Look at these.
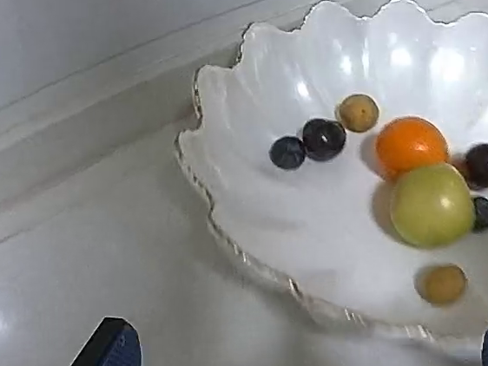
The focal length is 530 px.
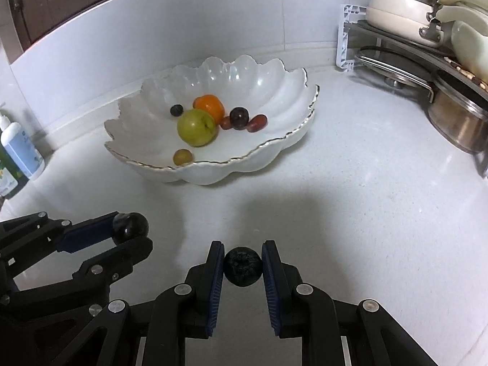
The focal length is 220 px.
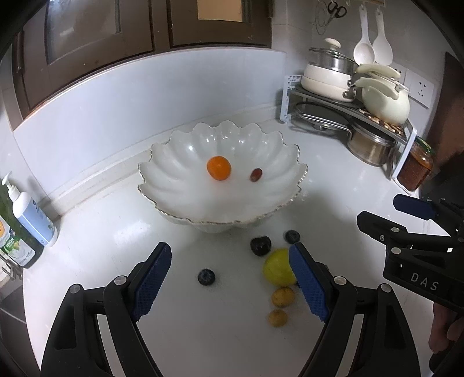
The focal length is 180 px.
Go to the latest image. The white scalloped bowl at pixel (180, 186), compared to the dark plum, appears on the left side in the image.
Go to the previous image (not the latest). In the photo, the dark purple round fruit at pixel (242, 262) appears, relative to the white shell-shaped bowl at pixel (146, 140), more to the right.
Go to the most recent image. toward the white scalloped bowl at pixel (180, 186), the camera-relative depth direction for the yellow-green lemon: farther
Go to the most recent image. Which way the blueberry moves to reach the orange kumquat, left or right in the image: left.
